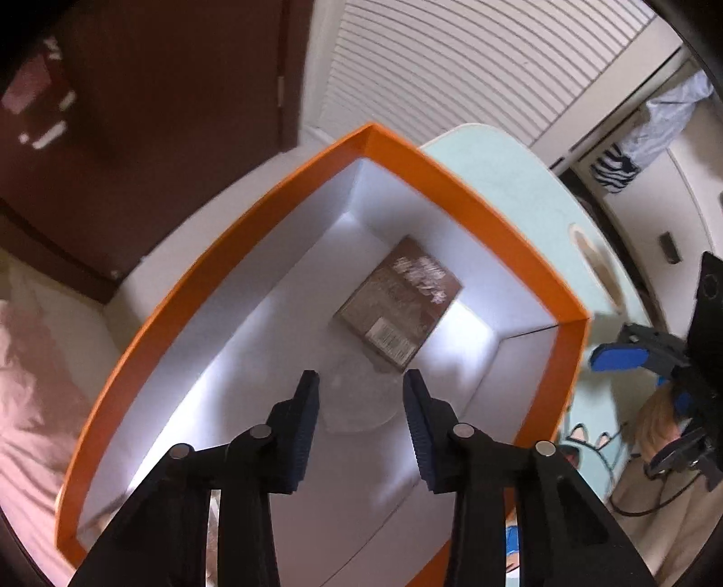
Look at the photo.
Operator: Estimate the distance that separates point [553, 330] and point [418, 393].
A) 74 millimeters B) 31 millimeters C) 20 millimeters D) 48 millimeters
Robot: A
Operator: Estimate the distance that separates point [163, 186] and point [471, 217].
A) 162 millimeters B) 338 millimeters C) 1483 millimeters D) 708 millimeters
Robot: D
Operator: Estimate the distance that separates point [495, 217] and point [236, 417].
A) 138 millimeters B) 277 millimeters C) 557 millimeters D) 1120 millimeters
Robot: A
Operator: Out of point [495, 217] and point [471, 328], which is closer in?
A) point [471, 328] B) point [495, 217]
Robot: B
